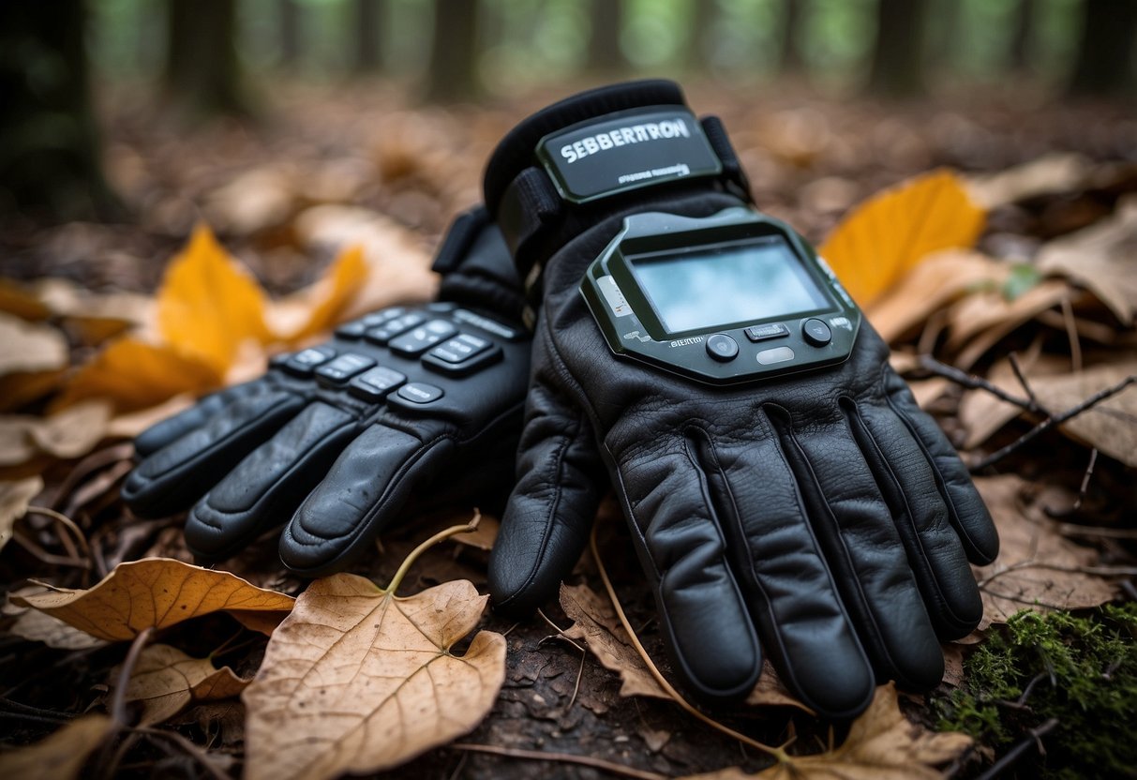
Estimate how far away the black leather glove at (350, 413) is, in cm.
36.3
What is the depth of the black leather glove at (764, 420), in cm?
31.6
